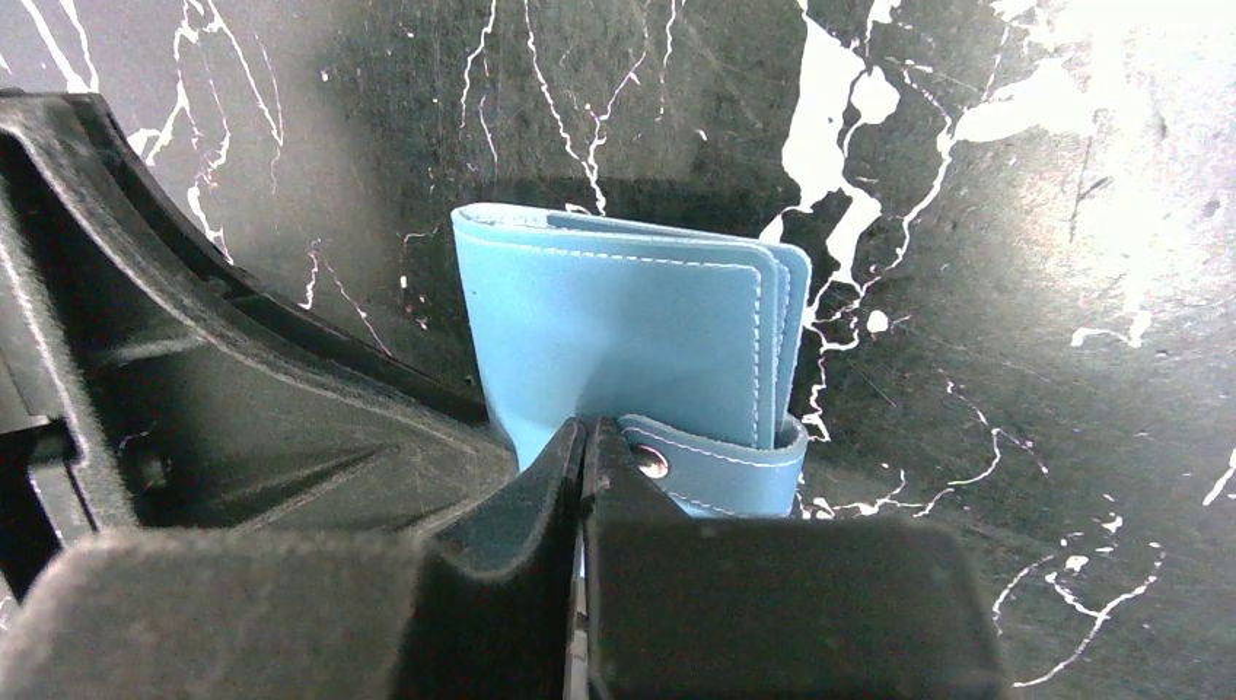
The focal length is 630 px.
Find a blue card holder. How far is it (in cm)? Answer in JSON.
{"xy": [637, 317], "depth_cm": 13.1}
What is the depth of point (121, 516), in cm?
10.1
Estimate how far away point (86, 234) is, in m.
0.091
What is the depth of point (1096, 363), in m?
0.116
